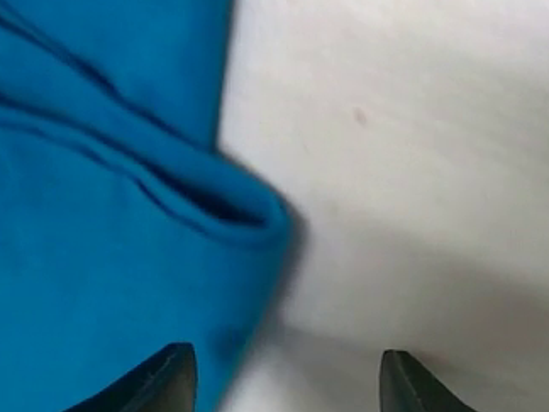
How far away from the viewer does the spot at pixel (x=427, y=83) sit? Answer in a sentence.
The distance between the lens and the spot at pixel (x=427, y=83) is 12.1 centimeters.
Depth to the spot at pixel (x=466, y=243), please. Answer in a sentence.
The distance between the camera and the spot at pixel (x=466, y=243) comes out to 12.7 centimeters.
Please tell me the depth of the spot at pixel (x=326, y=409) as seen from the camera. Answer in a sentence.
The z-distance from the camera to the spot at pixel (x=326, y=409) is 16.5 centimeters.
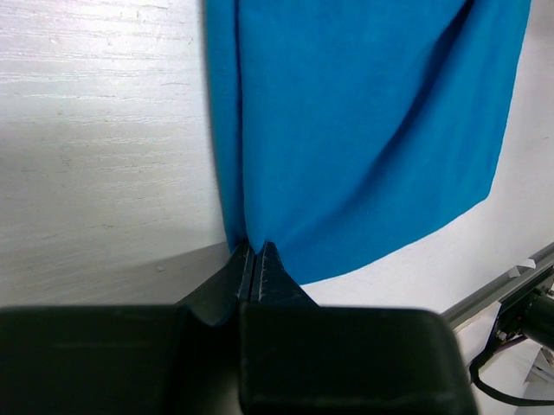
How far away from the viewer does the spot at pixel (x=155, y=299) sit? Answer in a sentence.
The distance between the lens and the spot at pixel (x=155, y=299) is 13.6 centimeters.
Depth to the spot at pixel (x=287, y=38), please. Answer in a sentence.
The distance between the camera and the spot at pixel (x=287, y=38) comes out to 12.5 centimeters.
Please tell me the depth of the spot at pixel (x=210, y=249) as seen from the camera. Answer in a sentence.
The z-distance from the camera to the spot at pixel (x=210, y=249) is 14.2 centimeters.
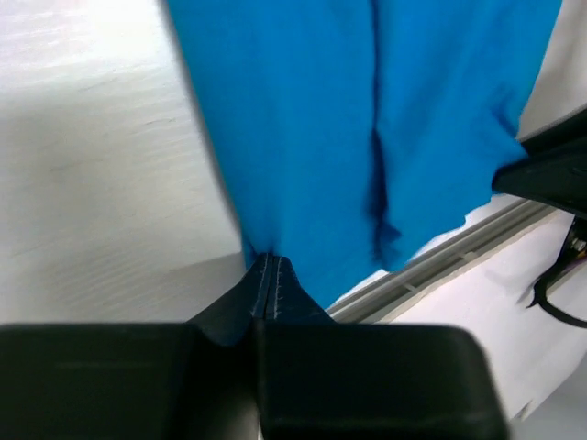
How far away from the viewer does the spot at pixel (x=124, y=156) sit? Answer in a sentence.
The distance between the lens and the spot at pixel (x=124, y=156) is 10.8 centimeters.
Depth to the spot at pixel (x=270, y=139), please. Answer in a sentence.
The distance between the camera and the spot at pixel (x=270, y=139) comes out to 12.7 centimeters.
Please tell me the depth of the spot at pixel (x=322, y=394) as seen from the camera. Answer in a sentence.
The z-distance from the camera to the spot at pixel (x=322, y=394) is 3.1 centimeters.
